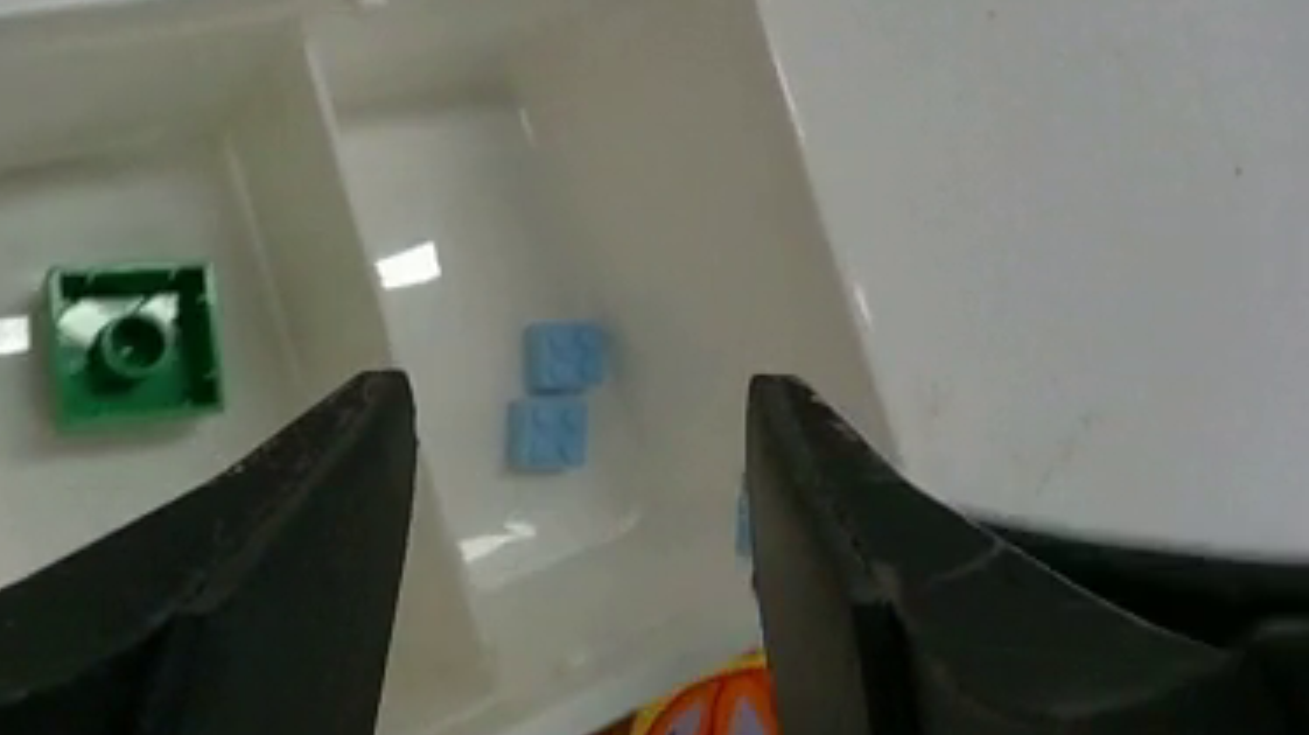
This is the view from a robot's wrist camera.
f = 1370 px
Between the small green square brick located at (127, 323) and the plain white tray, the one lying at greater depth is the plain white tray.
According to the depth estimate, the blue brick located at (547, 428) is 33 cm from the camera.
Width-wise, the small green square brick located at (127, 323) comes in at 3 cm.
